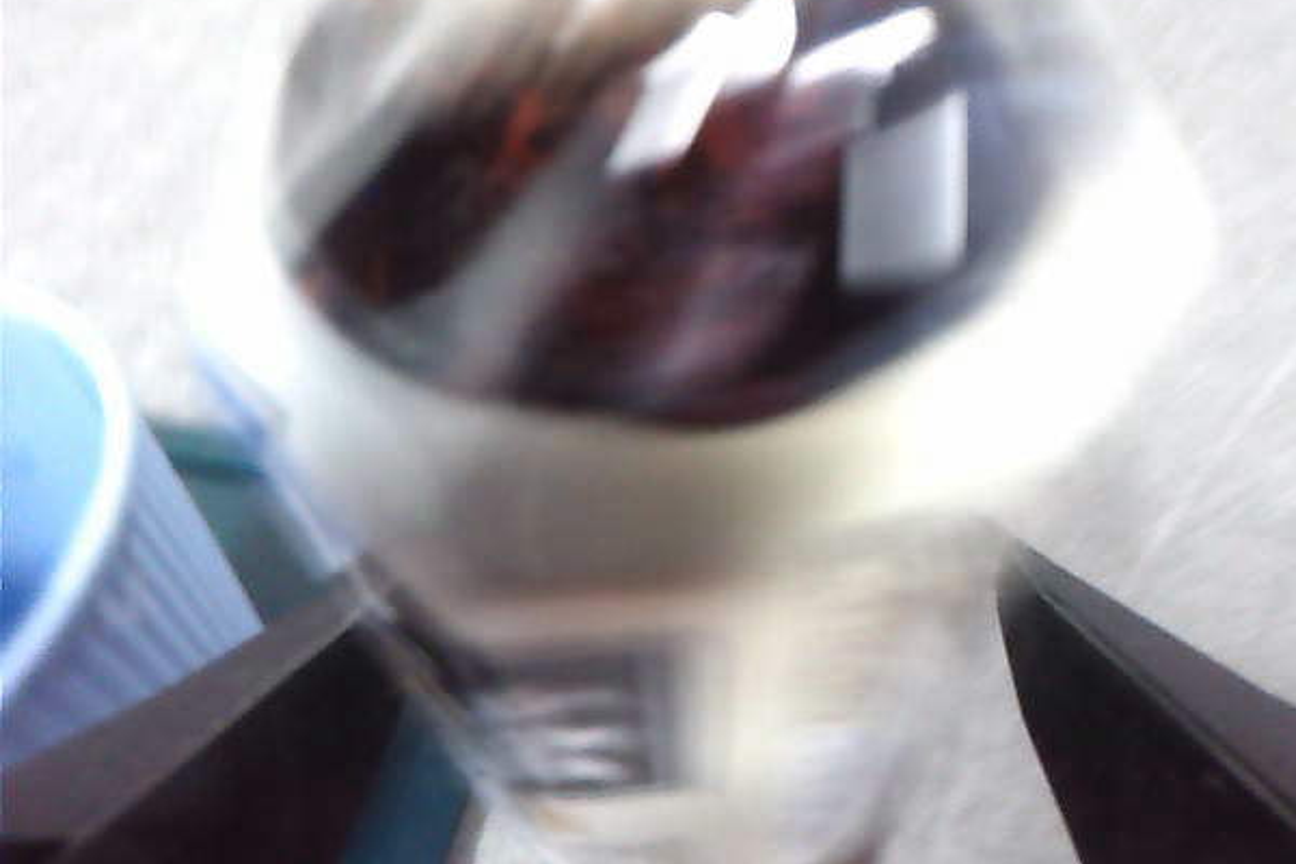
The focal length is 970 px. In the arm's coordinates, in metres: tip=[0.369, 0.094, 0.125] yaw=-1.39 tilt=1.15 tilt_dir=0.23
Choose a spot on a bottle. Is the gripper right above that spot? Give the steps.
Bottle: pixel (716, 260)
Spot straight below the gripper: (759, 838)
Offset right in the image ≈ -0.006 m
Offset up in the image ≈ 0.156 m
Image right, in the arm's axes = (cos(yaw), sin(yaw)) = (cos(-1.39), sin(-1.39)) = (0.180, -0.984)
Image up, in the arm's axes = (-sin(yaw), cos(yaw)) = (0.984, 0.180)
Move = offset right × image right + offset up × image up = -0.006 × (0.180, -0.984) + 0.156 × (0.984, 0.180) = (0.152, 0.034) m
Goal = tip + move = (0.369, 0.094) + (0.152, 0.034) = (0.521, 0.128) m
Distance to move = √(0.152² + 0.034²) = 0.156 m
Lined up (within 0.02 m)? 0.156 ≥ 0.02, so no
